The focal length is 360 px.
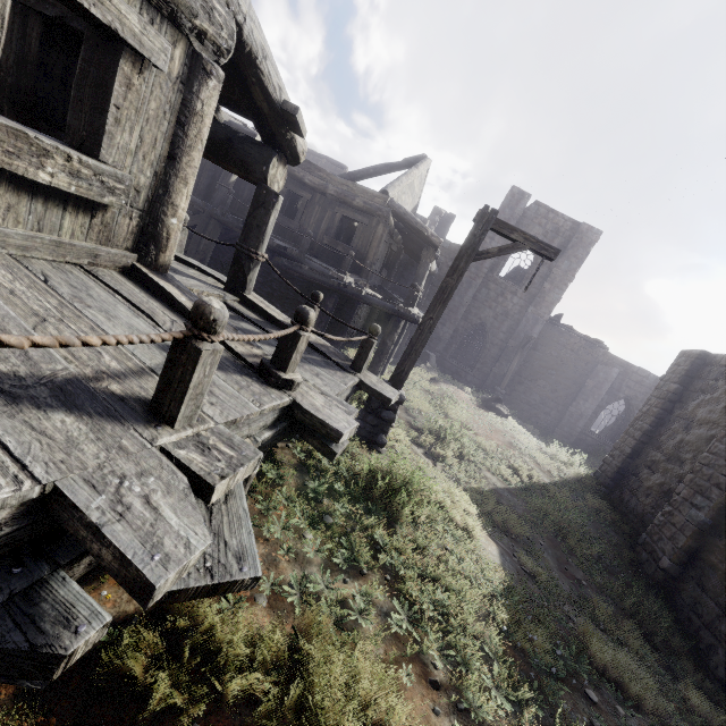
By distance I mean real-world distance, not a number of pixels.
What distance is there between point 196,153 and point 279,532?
3.99 meters

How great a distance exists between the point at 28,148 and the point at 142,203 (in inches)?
43.1

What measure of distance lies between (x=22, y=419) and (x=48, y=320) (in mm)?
1084

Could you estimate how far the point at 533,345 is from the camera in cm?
2303

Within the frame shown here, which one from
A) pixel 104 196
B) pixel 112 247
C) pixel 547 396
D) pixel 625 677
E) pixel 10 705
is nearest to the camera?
pixel 10 705

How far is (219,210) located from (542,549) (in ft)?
42.2

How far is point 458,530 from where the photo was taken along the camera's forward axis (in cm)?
540

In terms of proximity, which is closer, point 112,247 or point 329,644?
point 329,644

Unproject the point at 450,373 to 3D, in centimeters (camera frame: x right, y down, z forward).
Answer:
(582, 71, 2405)

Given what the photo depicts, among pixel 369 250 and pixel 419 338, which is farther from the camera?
pixel 369 250

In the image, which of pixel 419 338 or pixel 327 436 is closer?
pixel 327 436

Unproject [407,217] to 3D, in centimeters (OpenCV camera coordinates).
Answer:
(160, -520, 1296)

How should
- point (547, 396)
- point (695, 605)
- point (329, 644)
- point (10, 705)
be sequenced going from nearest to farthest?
1. point (10, 705)
2. point (329, 644)
3. point (695, 605)
4. point (547, 396)

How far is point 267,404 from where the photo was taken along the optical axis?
9.89 feet

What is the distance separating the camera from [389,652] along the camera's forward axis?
3057mm

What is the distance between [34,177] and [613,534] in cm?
1378

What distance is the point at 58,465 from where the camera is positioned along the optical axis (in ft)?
4.83

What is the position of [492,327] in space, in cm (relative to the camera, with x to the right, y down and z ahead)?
(833, -229, 2328)

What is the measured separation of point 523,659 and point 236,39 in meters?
7.03

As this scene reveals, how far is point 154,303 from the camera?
3568 mm

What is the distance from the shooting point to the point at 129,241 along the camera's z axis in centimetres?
378

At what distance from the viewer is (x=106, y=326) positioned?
269cm

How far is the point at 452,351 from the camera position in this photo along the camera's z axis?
941 inches
